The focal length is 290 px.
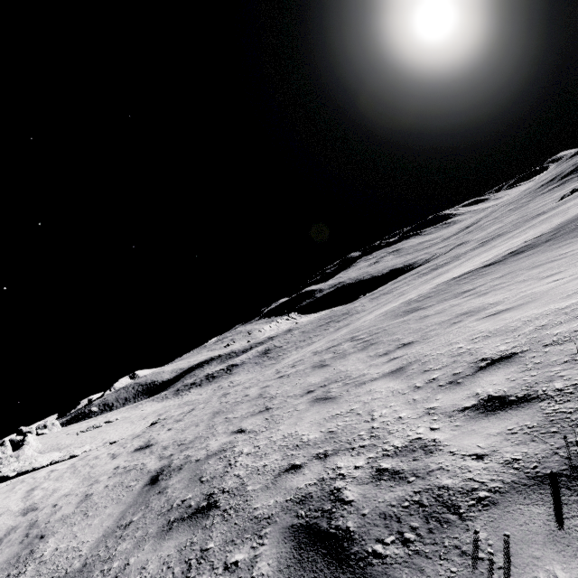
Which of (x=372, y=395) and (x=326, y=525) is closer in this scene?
(x=326, y=525)

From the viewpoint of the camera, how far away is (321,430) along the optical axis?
429cm

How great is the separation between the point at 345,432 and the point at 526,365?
7.23 feet

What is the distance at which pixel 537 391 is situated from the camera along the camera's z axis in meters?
2.51

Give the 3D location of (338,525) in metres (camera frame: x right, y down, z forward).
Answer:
(0.38, 1.80, 2.21)

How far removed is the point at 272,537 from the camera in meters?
2.50

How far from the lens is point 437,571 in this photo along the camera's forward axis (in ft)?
5.02

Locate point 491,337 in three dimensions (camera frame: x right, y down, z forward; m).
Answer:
(3.10, 0.74, 4.42)

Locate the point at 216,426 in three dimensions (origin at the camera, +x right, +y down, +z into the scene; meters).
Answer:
(-2.14, 4.05, 8.51)

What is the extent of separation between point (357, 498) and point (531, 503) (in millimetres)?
1213

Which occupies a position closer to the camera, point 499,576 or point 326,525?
point 499,576

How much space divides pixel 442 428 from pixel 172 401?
62.6 m

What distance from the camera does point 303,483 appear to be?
9.78 feet

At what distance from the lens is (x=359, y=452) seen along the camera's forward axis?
308 centimetres

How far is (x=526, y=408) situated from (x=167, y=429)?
1269 centimetres

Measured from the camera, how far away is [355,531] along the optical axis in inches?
81.2

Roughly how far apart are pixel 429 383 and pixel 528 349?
1.25m

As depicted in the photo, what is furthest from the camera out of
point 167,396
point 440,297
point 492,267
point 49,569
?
point 167,396

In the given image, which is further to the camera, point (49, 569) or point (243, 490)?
point (49, 569)

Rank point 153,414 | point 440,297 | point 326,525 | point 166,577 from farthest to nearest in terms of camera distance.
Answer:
1. point 153,414
2. point 440,297
3. point 166,577
4. point 326,525

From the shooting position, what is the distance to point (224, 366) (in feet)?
231

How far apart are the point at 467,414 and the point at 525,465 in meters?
0.95

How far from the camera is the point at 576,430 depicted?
1.89 meters
